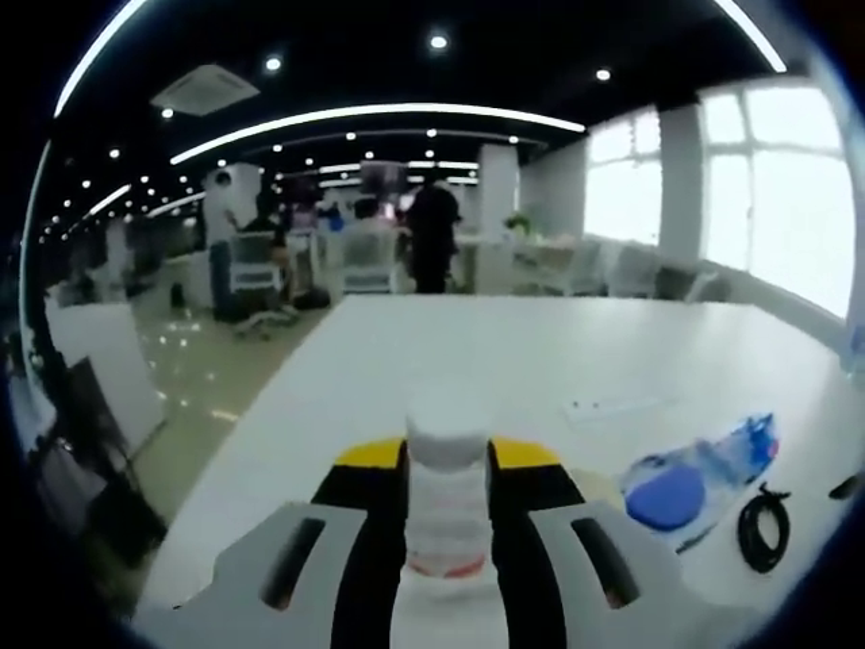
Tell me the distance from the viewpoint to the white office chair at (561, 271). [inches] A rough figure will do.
101

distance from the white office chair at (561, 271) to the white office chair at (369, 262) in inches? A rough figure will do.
69

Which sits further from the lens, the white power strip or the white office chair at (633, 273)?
white office chair

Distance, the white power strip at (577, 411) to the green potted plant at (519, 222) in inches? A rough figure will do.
122

